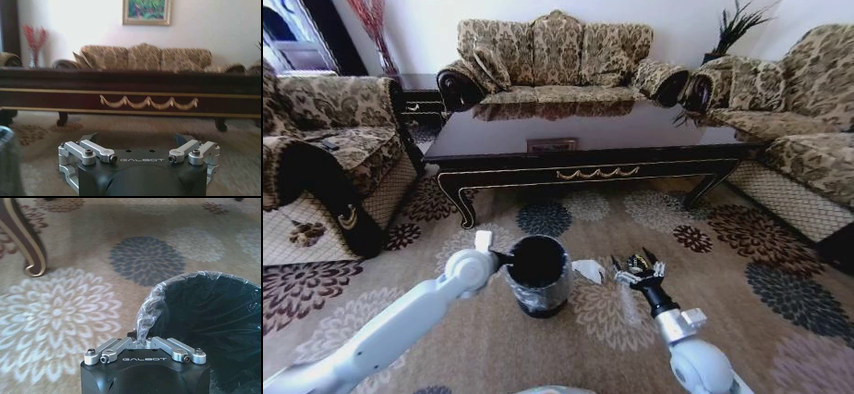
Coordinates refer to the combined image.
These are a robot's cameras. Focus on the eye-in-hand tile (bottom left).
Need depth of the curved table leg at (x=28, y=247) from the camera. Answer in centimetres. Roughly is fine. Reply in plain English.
Roughly 55 centimetres from the viewpoint.

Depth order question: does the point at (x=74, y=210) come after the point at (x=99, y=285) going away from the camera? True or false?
True.

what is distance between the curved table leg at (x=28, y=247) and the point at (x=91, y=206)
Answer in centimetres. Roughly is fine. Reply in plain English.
approx 67 centimetres

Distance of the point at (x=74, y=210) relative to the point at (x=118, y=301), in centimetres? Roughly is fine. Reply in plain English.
Straight line: 75 centimetres.

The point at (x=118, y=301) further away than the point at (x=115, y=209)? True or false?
False.

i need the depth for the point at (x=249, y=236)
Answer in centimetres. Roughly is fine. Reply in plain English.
It's about 103 centimetres away.

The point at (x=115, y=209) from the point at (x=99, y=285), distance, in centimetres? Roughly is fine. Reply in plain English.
~67 centimetres

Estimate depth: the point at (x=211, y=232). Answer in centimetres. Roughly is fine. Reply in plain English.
The depth is 101 centimetres.

